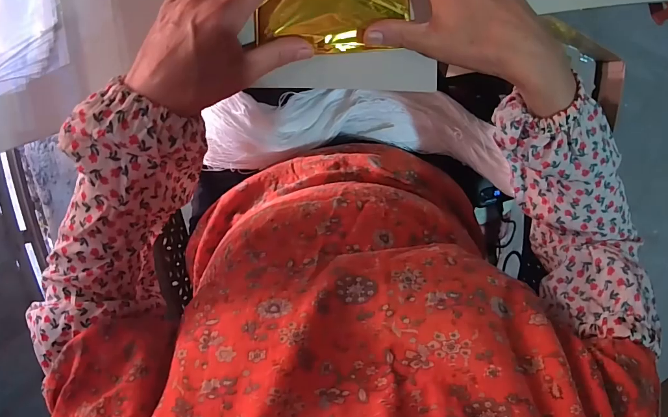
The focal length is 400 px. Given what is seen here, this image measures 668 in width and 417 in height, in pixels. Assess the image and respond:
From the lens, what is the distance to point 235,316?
0.258m

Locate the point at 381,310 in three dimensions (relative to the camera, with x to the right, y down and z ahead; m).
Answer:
(0.032, 0.068, 0.258)

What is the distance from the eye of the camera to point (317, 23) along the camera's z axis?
264 mm

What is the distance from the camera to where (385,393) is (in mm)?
216

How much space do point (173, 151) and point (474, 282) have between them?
22.5cm

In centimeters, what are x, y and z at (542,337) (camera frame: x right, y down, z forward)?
(14.1, 9.0, 23.2)

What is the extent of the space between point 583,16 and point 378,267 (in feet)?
4.195

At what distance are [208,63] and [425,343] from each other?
0.740ft

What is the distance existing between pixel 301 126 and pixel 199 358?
0.313 metres

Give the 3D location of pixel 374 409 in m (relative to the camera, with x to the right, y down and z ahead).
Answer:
(0.026, 0.115, 0.205)

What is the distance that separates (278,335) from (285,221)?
0.408 feet

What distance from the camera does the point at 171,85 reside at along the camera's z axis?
225mm

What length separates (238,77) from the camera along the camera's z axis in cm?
24.7

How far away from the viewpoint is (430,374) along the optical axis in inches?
8.93

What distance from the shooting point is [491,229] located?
61.0 cm

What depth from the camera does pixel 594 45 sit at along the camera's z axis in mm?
918

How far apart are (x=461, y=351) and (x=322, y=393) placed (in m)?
0.087

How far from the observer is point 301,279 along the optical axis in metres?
0.284
